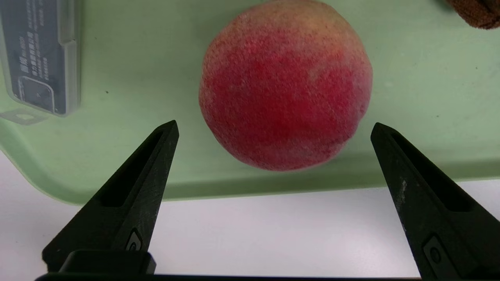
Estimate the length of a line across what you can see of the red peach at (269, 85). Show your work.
Real span ≈ 6.4 cm
Edges: (200, 85), (372, 85)
Apparent span = 372 − 200 = 172 px
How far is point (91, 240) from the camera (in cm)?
6.2
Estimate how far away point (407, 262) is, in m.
0.229
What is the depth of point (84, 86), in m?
0.160
